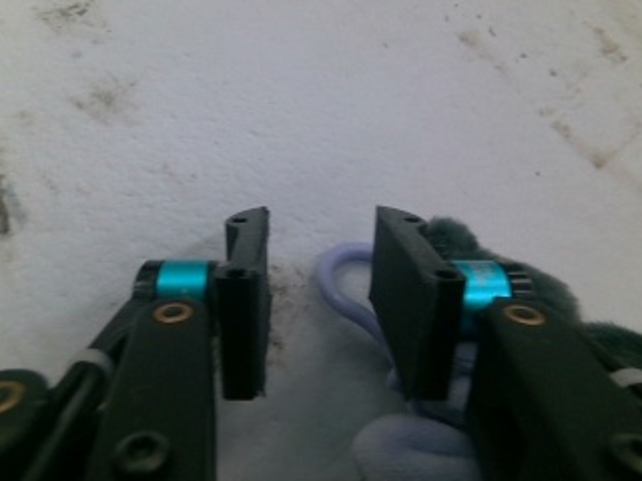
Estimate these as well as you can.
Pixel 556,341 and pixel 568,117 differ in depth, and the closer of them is pixel 556,341.
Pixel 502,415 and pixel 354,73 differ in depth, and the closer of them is pixel 502,415.
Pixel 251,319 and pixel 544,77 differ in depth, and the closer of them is pixel 251,319.
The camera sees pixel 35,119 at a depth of 111 millimetres.
